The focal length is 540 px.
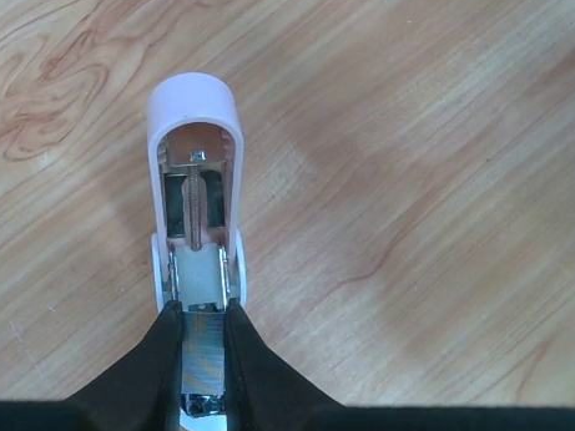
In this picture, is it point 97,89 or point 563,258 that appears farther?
point 563,258

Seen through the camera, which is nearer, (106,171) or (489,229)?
(106,171)

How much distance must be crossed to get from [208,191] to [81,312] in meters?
0.069

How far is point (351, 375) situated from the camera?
0.616ft

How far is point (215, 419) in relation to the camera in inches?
6.44

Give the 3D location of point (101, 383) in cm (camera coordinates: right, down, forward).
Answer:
(-3.1, 2.8, 8.5)

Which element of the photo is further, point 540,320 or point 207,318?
point 540,320

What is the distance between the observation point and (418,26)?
0.210 metres

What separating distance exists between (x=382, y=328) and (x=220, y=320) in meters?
0.064

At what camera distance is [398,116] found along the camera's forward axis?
0.668ft

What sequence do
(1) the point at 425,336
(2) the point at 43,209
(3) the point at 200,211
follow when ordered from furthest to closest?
(1) the point at 425,336, (2) the point at 43,209, (3) the point at 200,211

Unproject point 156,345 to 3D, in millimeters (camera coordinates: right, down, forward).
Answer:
(-27, 27, 106)

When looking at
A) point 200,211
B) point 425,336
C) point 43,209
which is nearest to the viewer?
point 200,211

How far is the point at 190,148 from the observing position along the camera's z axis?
12.9 centimetres

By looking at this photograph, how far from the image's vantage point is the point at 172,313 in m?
0.132

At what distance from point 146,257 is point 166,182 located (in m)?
0.051

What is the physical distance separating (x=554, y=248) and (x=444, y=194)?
0.045 metres

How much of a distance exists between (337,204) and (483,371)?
3.07 inches

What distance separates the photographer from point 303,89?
0.197 m

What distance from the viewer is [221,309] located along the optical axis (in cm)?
15.9

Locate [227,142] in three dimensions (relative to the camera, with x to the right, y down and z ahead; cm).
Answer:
(-1.5, -1.7, 12.8)

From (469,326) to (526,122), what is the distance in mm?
78

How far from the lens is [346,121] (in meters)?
0.199
